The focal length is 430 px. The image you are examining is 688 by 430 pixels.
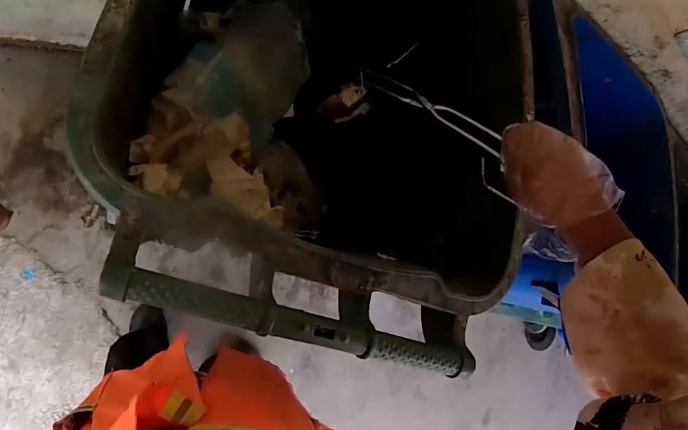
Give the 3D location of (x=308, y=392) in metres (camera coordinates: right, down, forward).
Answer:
(-0.116, 0.661, 1.534)

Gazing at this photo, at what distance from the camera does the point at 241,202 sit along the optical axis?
753mm

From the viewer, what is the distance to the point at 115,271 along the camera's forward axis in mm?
301

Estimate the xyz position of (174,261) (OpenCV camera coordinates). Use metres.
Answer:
(-0.545, 0.145, 1.313)

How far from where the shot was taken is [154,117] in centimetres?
70.2

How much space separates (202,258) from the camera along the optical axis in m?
1.341

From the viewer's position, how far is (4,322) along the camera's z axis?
1005mm

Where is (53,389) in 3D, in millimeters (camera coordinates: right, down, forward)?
(-892, 538, 1045)

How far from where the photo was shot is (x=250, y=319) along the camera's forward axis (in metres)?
0.345

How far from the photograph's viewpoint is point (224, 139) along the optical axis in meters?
0.745

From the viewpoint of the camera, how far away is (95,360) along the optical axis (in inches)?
44.86

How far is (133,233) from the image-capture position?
33.9 centimetres
